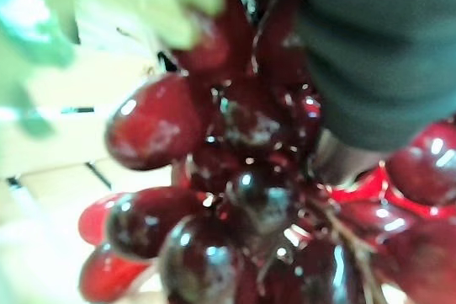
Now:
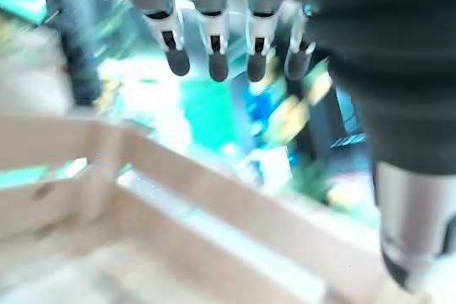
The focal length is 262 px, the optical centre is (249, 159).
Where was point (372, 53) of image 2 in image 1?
on the gripper
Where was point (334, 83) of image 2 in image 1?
moved
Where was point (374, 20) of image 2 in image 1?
on the gripper
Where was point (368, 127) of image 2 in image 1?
moved
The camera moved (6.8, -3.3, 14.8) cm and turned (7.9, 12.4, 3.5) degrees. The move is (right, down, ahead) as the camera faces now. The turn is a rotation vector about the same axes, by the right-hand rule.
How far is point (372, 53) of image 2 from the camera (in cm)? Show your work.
Same point in image 1: it moves with the camera, so can't triangulate
Depth: about 6.2 cm
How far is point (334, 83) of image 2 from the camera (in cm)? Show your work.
Same point in image 1: it moved, so can't triangulate
Depth: about 8.0 cm
